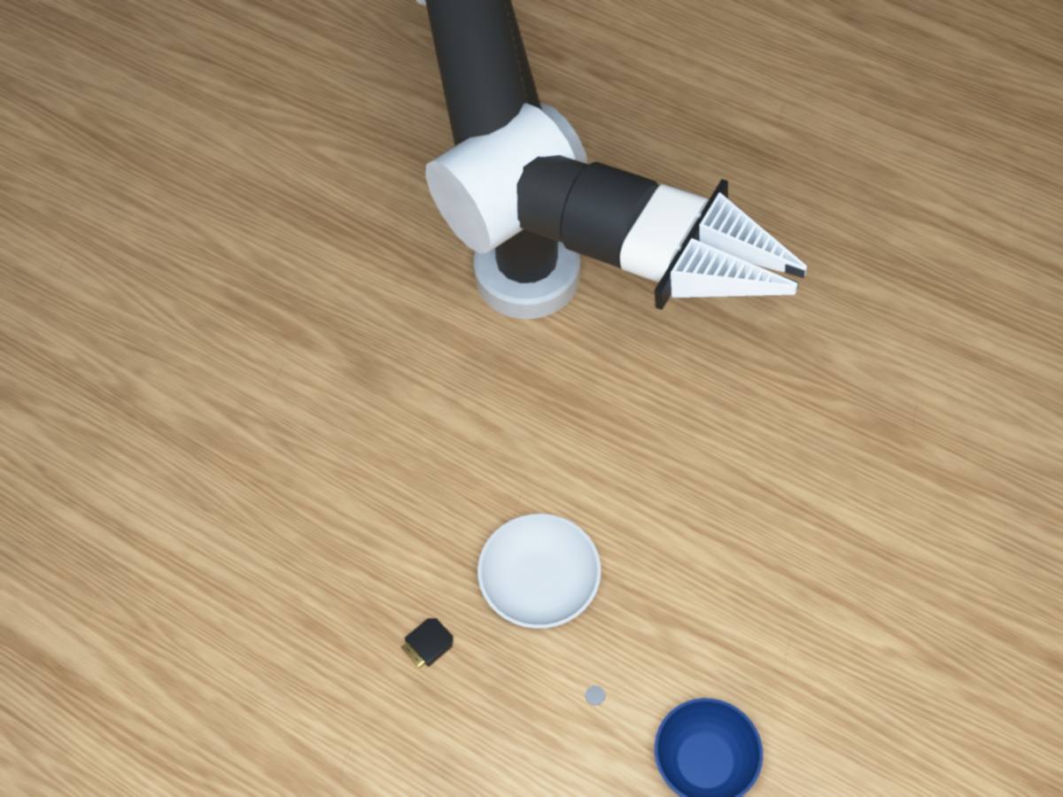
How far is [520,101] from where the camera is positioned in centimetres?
108.3

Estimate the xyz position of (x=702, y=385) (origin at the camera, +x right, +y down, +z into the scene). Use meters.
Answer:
(0.172, -0.013, 1.377)

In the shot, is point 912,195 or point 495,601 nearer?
point 495,601

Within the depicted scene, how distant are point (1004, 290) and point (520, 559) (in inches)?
23.09

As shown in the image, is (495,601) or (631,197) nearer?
(631,197)

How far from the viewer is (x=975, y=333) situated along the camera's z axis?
1401 millimetres

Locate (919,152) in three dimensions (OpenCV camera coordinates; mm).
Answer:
(433, -274, 1521)

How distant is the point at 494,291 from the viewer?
1400 millimetres

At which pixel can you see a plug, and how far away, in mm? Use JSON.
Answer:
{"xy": [427, 643], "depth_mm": 1236}

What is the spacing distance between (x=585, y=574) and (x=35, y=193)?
76.3 centimetres

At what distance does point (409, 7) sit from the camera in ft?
5.42

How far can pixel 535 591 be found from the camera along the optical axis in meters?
1.27

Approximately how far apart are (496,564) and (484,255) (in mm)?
338

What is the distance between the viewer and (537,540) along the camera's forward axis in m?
1.29

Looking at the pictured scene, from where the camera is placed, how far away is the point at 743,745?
1.18 m

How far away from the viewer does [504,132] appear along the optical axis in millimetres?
1061

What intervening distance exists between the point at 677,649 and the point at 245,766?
0.40 m
